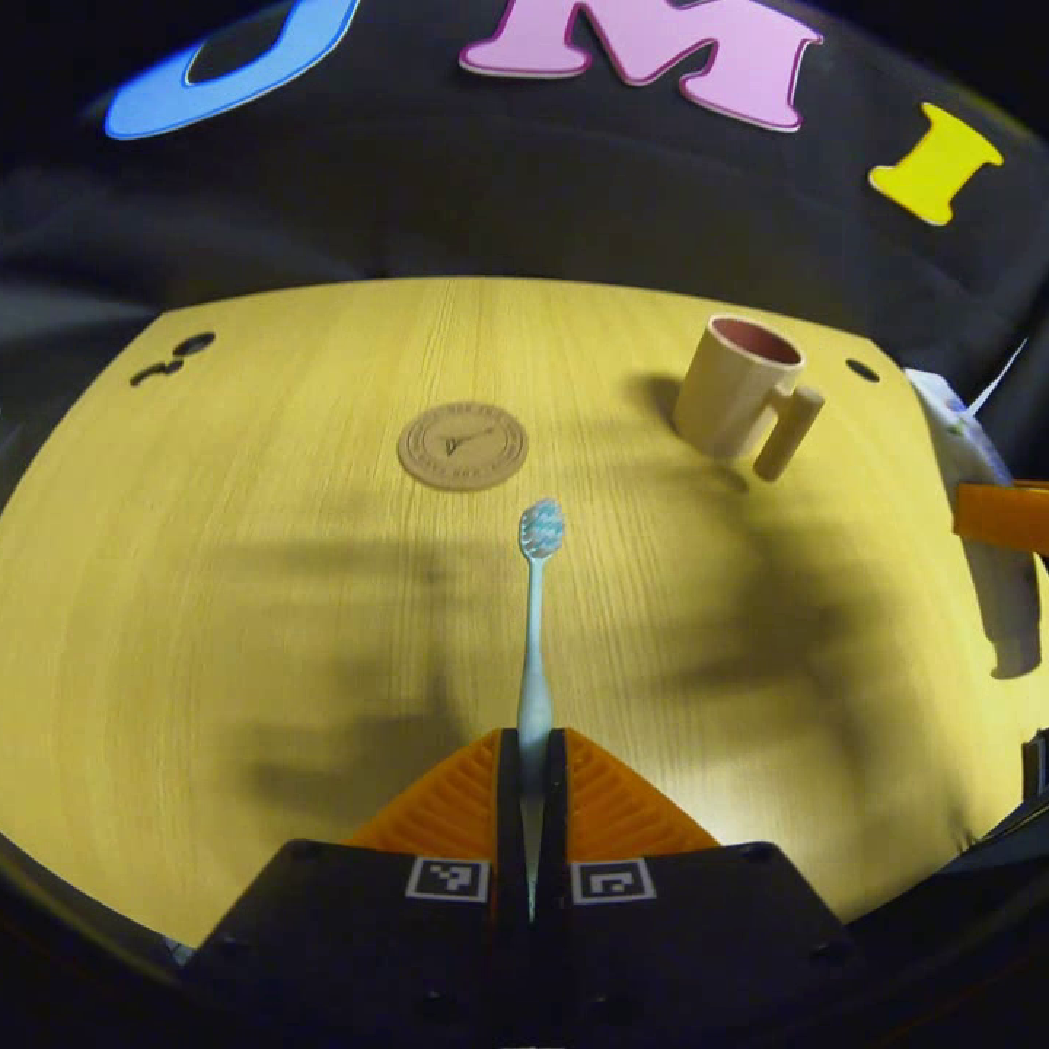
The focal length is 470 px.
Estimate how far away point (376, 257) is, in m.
0.437
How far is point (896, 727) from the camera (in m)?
0.211
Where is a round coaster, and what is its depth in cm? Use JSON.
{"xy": [464, 439], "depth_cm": 32.1}
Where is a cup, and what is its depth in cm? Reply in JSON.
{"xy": [743, 395], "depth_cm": 28.1}
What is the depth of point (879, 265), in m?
0.428
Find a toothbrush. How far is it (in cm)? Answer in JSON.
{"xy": [535, 730], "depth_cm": 13.4}
